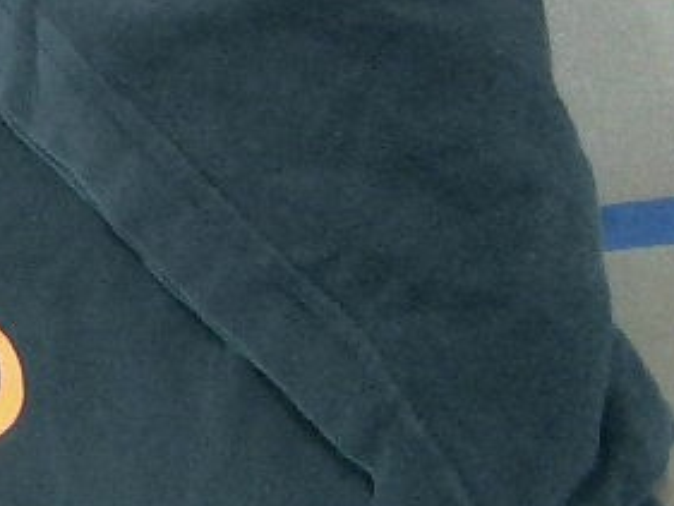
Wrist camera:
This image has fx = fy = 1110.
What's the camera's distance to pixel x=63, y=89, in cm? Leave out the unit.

27.0

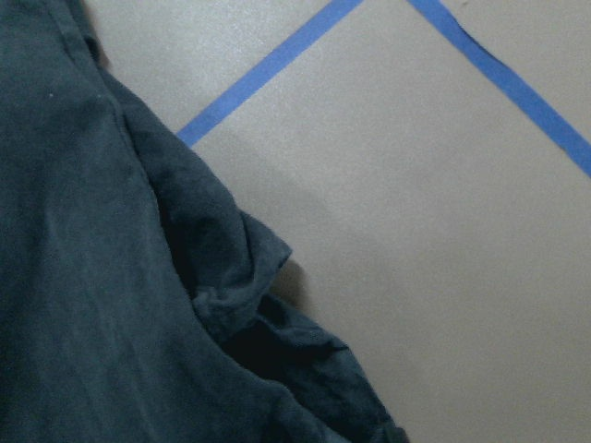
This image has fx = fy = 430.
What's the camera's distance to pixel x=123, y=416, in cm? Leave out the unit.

16.6

